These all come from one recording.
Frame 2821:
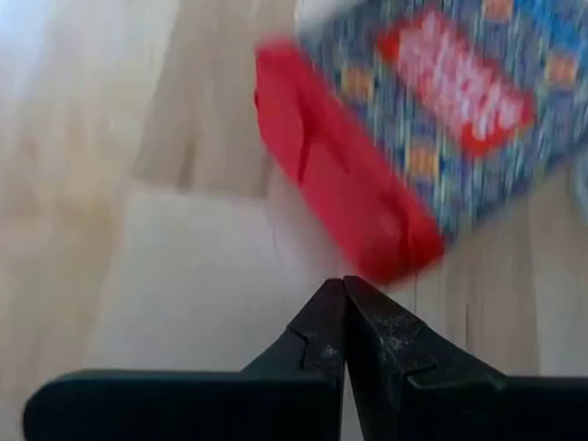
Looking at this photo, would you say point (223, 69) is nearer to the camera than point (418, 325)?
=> no
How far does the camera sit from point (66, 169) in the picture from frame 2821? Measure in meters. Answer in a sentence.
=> Point (66, 169) in the picture from frame 2821 lies at roughly 0.128 meters from the camera.
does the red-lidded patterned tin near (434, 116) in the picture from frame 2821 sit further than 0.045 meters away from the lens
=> yes
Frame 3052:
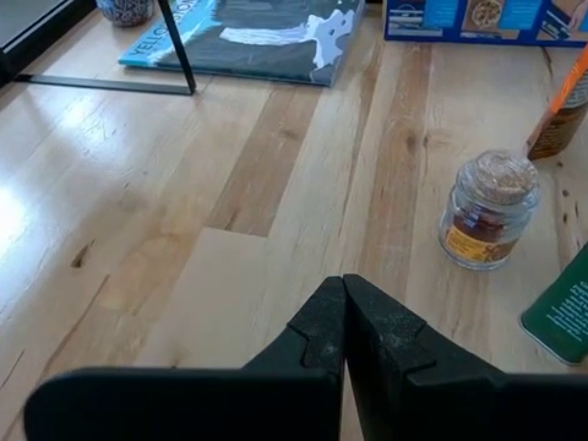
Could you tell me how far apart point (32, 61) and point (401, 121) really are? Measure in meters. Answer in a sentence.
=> The vector from point (32, 61) to point (401, 121) has a length of 0.391 meters.
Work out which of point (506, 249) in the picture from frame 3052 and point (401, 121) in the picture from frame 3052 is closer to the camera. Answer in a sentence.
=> Measured from the camera, the closer of point (506, 249) in the picture from frame 3052 and point (401, 121) in the picture from frame 3052 is point (506, 249) in the picture from frame 3052.
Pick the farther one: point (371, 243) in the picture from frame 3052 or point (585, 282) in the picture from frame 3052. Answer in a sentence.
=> Seen from the camera, of point (371, 243) in the picture from frame 3052 and point (585, 282) in the picture from frame 3052 the further one is point (371, 243) in the picture from frame 3052.
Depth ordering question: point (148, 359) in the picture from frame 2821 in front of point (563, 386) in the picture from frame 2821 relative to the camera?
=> no
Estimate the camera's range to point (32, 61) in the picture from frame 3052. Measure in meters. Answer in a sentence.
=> The image puts point (32, 61) in the picture from frame 3052 at a depth of 0.425 meters.
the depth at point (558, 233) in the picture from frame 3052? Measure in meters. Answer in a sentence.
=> The camera sees point (558, 233) in the picture from frame 3052 at a depth of 0.232 meters.
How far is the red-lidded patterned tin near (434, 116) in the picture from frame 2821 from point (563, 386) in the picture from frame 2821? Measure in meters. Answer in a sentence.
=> The red-lidded patterned tin near (434, 116) in the picture from frame 2821 and point (563, 386) in the picture from frame 2821 sit about 0.066 meters from each other.
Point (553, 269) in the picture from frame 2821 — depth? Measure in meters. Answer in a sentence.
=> Along the camera's viewing axis, point (553, 269) in the picture from frame 2821 is 0.126 meters out.
